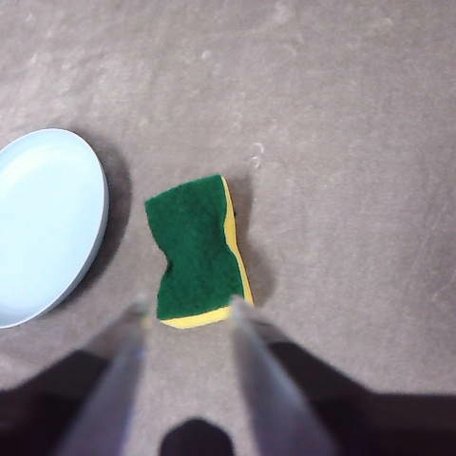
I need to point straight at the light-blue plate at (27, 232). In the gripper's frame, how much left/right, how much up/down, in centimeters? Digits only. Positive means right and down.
-16.3, 8.9

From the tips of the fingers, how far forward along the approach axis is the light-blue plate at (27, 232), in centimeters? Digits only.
28.5

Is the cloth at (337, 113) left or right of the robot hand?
right

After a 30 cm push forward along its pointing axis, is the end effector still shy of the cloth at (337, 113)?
Nope

